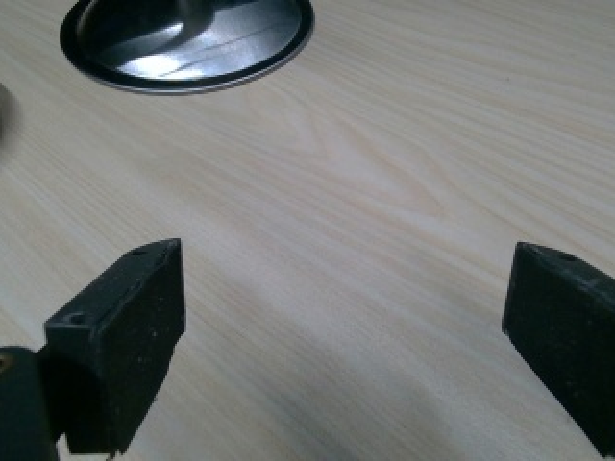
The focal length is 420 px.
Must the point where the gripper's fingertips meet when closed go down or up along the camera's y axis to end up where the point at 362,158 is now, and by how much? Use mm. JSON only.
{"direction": "up", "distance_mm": 39}

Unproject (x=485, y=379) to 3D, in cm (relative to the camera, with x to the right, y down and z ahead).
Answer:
(5.6, 4.7, 13.2)

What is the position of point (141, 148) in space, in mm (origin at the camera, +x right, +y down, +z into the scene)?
(-75, -37, 188)

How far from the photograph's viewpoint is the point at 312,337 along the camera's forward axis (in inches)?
5.47

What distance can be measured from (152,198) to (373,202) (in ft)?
0.299

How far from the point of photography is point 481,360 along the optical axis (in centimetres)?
13.6

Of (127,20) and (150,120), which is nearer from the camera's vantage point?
(150,120)

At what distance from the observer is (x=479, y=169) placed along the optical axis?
18.4cm

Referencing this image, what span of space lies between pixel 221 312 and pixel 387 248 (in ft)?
0.215

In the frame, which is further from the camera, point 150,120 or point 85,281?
point 150,120

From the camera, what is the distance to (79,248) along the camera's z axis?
157mm

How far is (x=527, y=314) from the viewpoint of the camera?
0.291 ft

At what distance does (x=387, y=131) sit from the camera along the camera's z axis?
0.648ft

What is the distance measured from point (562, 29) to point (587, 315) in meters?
0.249

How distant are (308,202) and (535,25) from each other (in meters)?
0.198

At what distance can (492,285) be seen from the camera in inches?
5.97

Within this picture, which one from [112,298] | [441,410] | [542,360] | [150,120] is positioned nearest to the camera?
[112,298]

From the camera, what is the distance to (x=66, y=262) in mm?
154

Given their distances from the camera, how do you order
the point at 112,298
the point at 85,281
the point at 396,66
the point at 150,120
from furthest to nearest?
the point at 396,66
the point at 150,120
the point at 85,281
the point at 112,298

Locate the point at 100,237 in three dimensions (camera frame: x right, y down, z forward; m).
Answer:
(-0.080, 0.003, 0.160)

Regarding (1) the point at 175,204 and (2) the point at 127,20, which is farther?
(2) the point at 127,20

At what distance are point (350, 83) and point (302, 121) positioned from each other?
0.129 feet

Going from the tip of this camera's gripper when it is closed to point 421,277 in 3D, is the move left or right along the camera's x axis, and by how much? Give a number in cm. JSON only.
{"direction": "right", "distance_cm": 3.4}

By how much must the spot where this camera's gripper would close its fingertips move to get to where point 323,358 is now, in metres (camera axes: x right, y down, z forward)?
(-0.002, 0.035, 0.023)

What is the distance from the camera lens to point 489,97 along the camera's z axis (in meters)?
0.214

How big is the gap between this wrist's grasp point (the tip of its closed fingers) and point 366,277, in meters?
0.044

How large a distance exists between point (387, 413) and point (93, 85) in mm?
207
